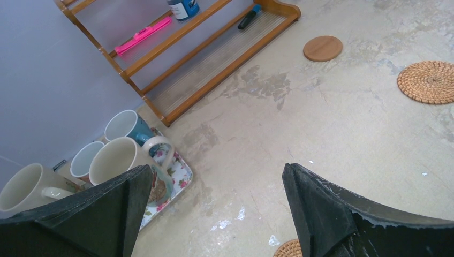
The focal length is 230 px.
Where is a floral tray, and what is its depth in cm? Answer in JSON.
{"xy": [179, 169], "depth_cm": 49.6}
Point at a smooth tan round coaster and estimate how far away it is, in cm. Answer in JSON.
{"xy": [322, 49], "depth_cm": 56.0}
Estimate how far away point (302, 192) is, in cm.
11.9
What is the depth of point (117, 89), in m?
0.65
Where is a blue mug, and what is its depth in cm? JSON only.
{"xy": [127, 125], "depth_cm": 49.7}
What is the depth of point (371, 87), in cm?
46.3
